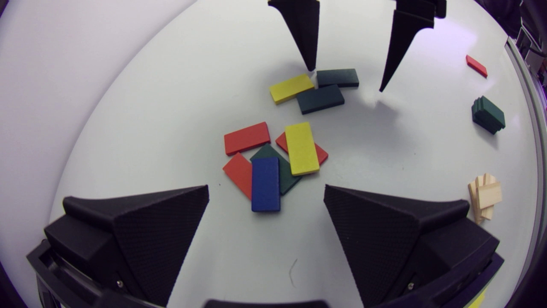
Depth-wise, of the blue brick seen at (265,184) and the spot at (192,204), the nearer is the spot at (192,204).
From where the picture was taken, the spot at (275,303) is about 10.6 cm away.
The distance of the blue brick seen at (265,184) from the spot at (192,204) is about 6.4 cm.
